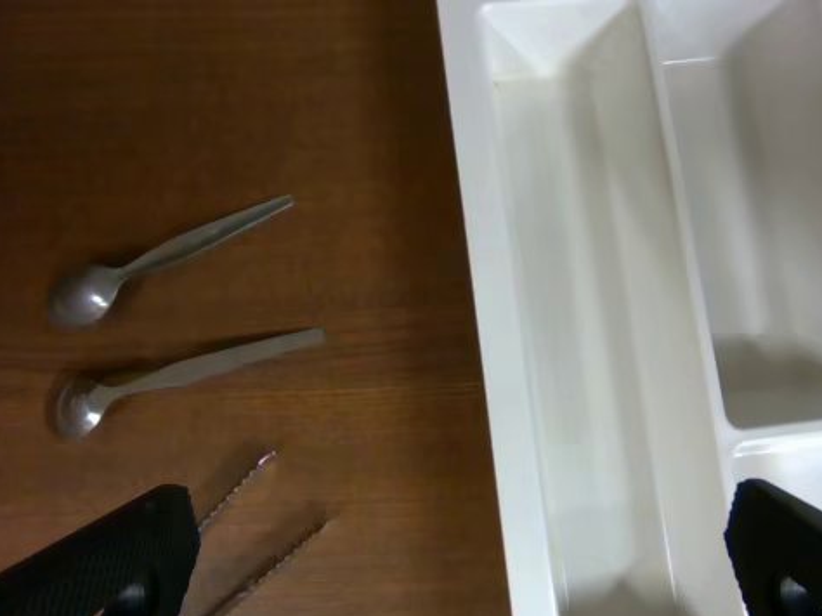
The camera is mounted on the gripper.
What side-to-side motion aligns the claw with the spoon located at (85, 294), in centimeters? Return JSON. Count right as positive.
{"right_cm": -18.3}
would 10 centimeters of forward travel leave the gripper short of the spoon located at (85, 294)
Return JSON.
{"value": true}
